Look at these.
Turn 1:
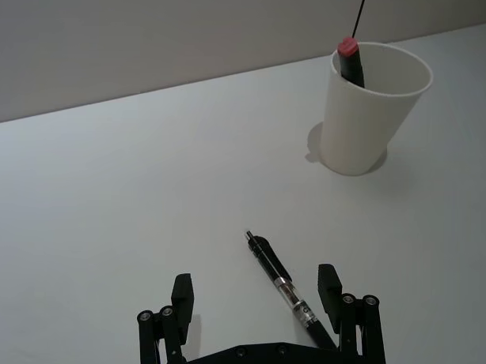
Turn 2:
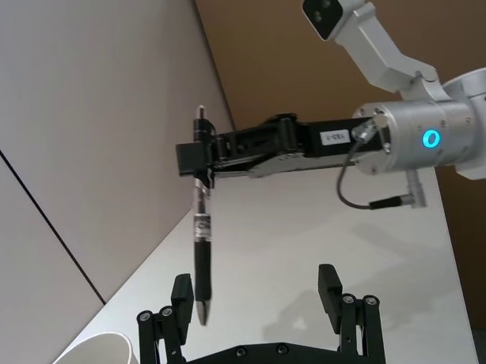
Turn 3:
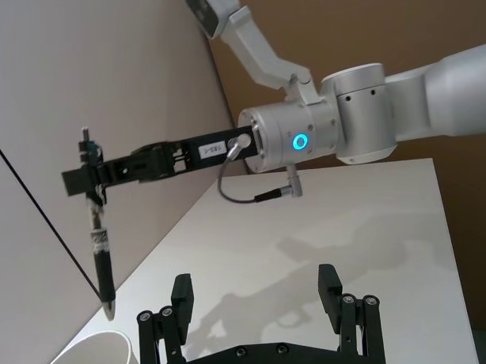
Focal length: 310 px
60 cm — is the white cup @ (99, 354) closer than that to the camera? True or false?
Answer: true
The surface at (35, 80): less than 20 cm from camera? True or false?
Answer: false
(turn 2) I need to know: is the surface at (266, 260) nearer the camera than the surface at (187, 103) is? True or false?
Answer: true
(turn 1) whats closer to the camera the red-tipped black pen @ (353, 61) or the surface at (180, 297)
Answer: the surface at (180, 297)
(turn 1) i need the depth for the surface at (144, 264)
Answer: 27.1 cm
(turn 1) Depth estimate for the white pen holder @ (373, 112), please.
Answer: 26.3 cm
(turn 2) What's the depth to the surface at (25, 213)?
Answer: 38.5 cm
